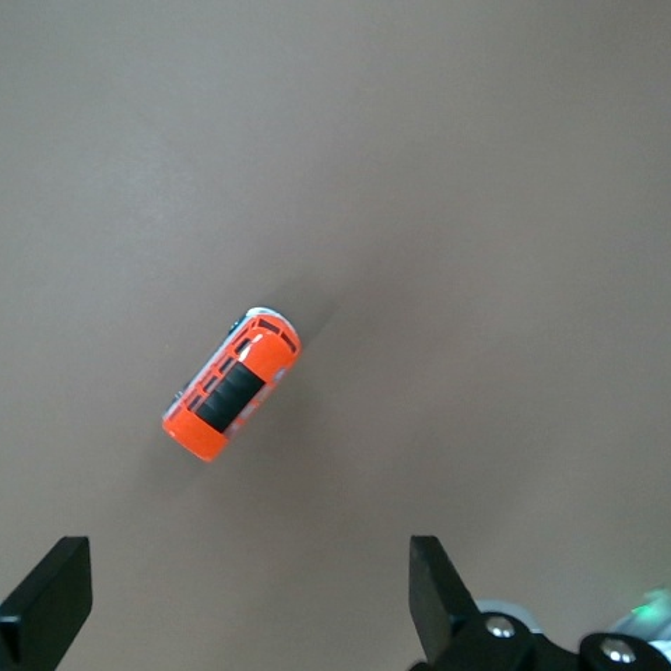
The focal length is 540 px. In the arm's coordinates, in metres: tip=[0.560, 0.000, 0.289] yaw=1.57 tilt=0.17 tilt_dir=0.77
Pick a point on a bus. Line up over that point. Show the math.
Bus: at (232, 385)
Spot straight below the gripper: (233, 360)
Gap right in the picture: about -0.001 m
Gap up in the picture: about -0.017 m
Picture right, in the arm's axes = (cos(yaw), sin(yaw)) = (cos(1.57), sin(1.57)) = (0.001, 1.000)
Picture up, in the arm's axes = (-sin(yaw), cos(yaw)) = (-1.000, 0.001)
Move = gap right * picture right + gap up * picture up = -0.001 * (0.001, 1.000) + (-0.017) * (-1.000, 0.001) = (0.017, -0.001) m
Target = tip + move = (0.560, 0.000) + (0.017, -0.001) = (0.577, -0.001) m
Length of the move = sqrt(0.017^2 + (-0.001)^2) = 0.017 m
Lined up already (within 0.02 m)? 0.017 < 0.02, so yes
